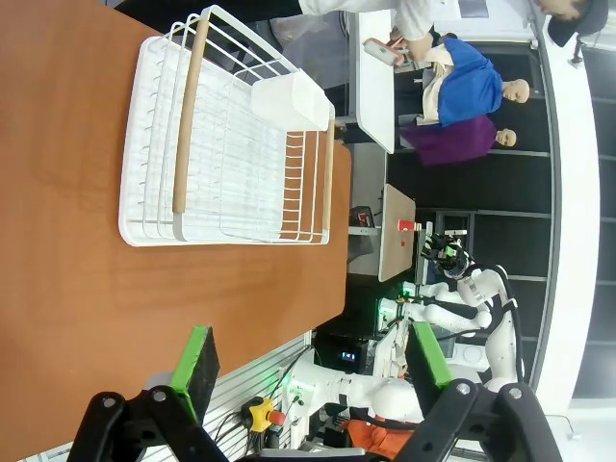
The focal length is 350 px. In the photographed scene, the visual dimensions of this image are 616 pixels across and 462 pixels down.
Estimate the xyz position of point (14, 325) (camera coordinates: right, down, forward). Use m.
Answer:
(-0.332, 0.101, 0.286)

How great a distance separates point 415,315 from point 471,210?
3118 mm

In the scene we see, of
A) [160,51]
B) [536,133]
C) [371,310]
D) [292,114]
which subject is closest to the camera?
[160,51]

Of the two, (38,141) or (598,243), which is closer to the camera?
(38,141)

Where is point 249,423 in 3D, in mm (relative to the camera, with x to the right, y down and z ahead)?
(-159, 512, 858)

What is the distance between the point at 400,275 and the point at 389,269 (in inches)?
20.87

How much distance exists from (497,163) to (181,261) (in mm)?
4903

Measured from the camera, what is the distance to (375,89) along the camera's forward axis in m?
1.386

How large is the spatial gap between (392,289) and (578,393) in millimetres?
3979

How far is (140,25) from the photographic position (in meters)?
0.407

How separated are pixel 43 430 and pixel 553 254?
16.914 feet

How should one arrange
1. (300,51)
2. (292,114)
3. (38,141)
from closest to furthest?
(38,141) < (292,114) < (300,51)

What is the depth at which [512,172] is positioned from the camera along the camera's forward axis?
13.983 ft

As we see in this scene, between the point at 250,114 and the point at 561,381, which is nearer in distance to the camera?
the point at 250,114

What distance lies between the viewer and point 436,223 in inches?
188.97

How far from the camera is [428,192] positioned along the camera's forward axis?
484.4 cm

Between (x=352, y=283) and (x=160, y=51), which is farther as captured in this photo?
(x=352, y=283)

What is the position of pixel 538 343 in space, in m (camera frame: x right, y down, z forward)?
(3.272, 1.507, 4.023)

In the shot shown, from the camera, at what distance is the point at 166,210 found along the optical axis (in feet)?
1.655

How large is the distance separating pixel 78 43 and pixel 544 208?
5.174m

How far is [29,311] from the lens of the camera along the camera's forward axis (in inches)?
12.00

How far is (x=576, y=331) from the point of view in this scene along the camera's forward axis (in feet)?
11.790

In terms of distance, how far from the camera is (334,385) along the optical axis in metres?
1.027
